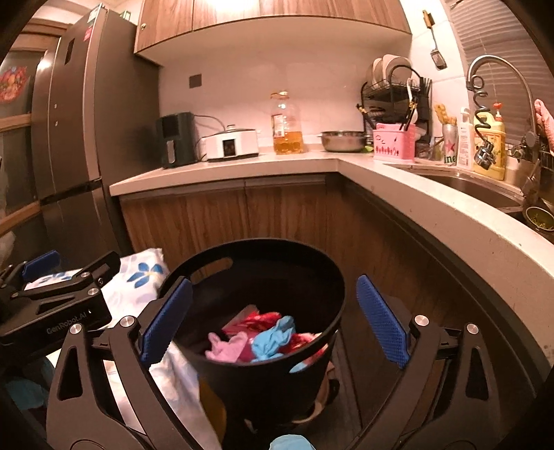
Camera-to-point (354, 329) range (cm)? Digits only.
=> 62.6
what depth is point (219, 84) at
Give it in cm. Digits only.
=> 109.0
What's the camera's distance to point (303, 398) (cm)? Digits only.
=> 22.2
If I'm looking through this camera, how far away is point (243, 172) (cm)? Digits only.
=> 72.6
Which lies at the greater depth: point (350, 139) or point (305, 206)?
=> point (350, 139)
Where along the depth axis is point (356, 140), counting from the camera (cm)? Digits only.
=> 96.8
